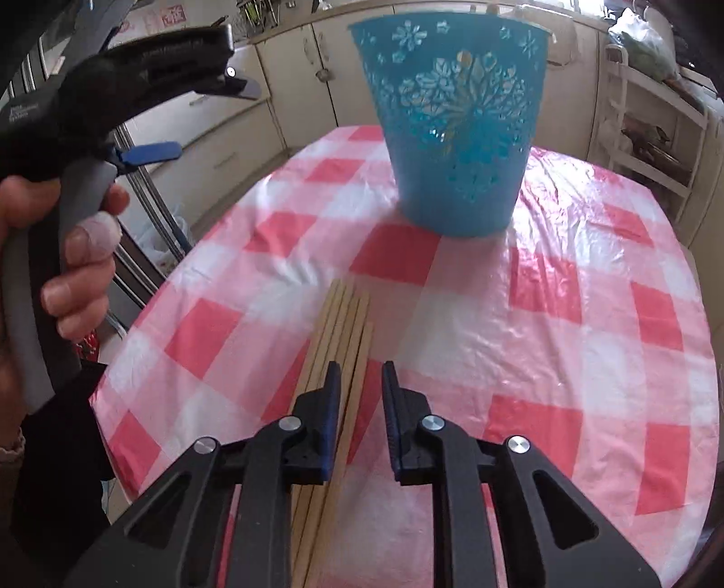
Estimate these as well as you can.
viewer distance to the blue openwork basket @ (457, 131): 12.8 centimetres
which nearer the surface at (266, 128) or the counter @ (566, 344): the counter @ (566, 344)
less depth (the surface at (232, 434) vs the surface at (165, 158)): the surface at (232, 434)
